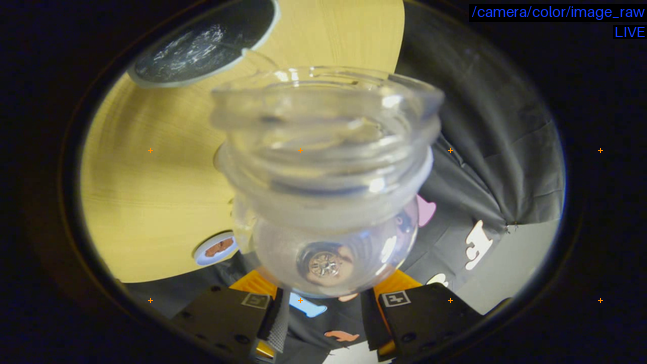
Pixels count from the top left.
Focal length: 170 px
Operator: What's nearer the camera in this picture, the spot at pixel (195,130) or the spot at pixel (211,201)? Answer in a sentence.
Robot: The spot at pixel (195,130) is closest.
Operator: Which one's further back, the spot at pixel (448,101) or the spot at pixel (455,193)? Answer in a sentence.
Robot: The spot at pixel (455,193) is deeper.
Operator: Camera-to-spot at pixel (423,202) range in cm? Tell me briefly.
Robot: 77.4 cm.
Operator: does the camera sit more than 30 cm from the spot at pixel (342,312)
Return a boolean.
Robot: True
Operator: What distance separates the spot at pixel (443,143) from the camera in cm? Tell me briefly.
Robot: Estimated at 78.2 cm.
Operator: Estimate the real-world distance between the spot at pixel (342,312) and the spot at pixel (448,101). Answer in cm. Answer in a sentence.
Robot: I get 136.8 cm.
